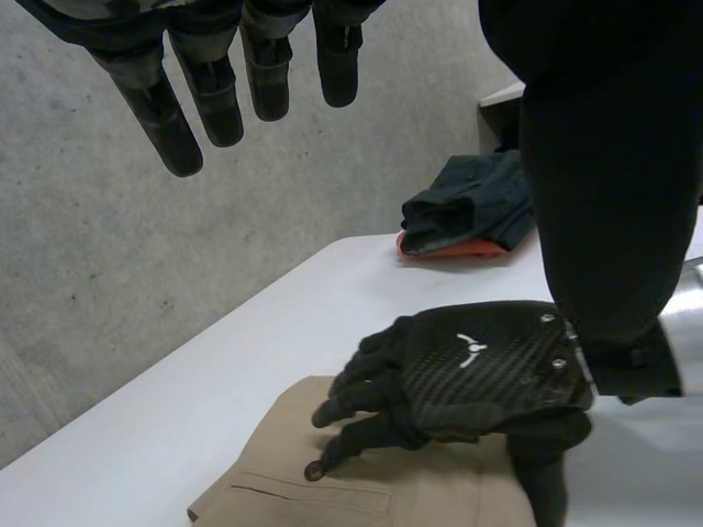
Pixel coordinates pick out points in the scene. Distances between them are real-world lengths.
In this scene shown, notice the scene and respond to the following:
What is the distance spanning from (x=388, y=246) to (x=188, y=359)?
41.4cm

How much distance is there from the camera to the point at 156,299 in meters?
0.695

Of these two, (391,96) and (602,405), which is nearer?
(602,405)

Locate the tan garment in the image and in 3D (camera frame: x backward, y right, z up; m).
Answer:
[274, 483], at (-0.326, -0.060, -0.165)

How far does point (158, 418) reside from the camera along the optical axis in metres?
0.522

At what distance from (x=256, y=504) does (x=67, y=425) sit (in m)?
0.429

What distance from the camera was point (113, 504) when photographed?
1.325ft

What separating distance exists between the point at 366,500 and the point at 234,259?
59.4cm

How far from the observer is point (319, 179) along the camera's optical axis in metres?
0.988

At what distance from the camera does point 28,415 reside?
0.562m

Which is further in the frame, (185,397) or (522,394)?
(185,397)

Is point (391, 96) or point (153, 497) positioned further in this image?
point (391, 96)

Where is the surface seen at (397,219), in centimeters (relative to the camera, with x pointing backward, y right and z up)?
(-123.2, 12.7, 13.7)

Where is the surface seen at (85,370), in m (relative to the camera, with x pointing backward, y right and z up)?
(-0.615, -0.384, -0.149)

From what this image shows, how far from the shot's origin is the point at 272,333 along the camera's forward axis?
0.643 metres

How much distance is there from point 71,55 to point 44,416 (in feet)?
1.653

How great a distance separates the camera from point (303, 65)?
0.955m

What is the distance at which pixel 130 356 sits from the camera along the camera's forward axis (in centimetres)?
66.2
